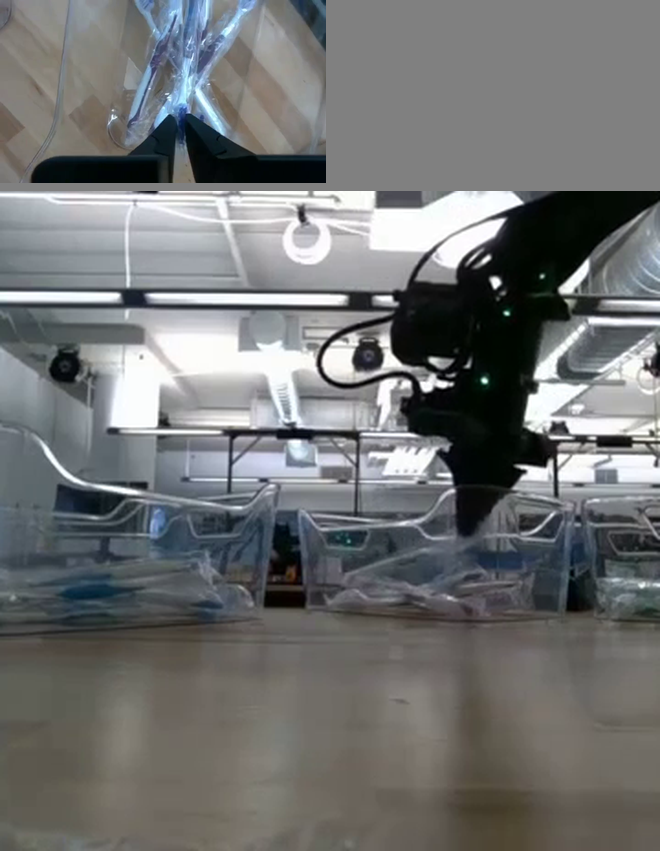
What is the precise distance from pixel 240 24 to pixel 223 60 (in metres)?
0.043

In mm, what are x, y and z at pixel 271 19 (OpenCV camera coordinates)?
(116, -80, 179)

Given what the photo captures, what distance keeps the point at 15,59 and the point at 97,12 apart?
10.0 cm

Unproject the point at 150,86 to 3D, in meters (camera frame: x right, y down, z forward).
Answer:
(-0.016, -0.005, 0.172)

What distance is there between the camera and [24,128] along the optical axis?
179 mm

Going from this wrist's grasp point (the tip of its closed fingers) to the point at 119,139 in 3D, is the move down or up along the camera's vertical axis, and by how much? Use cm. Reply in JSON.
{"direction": "down", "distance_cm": 3.5}

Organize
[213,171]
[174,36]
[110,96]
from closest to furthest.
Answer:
[213,171] → [174,36] → [110,96]

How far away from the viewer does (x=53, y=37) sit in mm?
173

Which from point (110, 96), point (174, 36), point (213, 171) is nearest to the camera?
point (213, 171)

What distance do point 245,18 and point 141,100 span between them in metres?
0.143

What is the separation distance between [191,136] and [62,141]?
16.4cm

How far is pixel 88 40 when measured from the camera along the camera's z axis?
0.572 ft

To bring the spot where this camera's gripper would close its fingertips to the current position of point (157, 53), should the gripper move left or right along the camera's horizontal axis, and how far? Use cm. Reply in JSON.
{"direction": "left", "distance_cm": 2.0}

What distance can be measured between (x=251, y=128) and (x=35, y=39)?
256 mm

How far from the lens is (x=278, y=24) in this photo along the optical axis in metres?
0.180

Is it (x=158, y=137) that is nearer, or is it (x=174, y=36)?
(x=158, y=137)

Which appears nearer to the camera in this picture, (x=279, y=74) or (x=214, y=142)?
(x=214, y=142)

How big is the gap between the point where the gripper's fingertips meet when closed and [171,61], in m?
0.075

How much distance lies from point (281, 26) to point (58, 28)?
0.242 m

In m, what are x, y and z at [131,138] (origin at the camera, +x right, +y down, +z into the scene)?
(-0.038, 0.051, 0.178)

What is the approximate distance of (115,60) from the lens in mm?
177

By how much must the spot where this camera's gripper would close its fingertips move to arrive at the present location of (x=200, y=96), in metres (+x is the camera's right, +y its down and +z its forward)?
(0.022, -0.014, 0.046)

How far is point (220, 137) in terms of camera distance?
71 mm

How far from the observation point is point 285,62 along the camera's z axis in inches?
7.21

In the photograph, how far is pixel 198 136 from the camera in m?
0.073

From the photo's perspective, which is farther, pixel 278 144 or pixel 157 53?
pixel 278 144

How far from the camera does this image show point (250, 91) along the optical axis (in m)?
0.185
